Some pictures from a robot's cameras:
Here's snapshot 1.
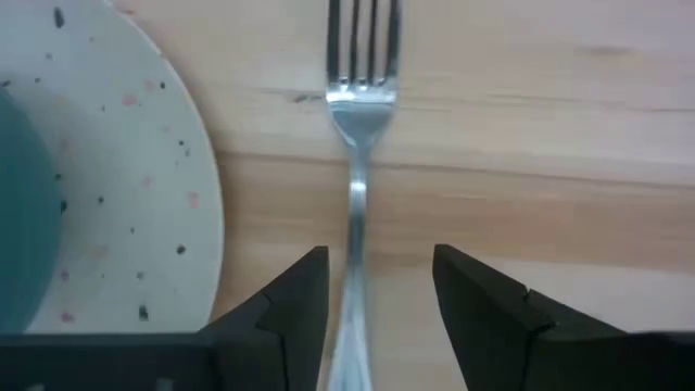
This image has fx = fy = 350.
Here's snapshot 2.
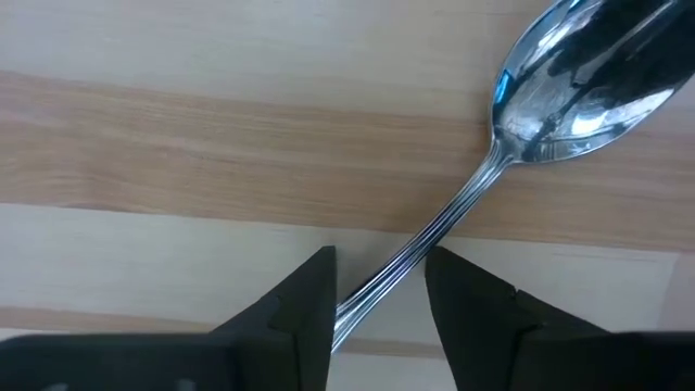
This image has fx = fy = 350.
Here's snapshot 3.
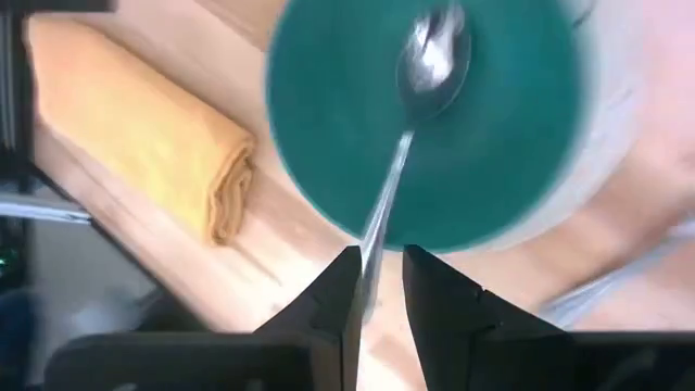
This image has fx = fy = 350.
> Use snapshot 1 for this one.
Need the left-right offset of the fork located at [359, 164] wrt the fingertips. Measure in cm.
0.7 cm left
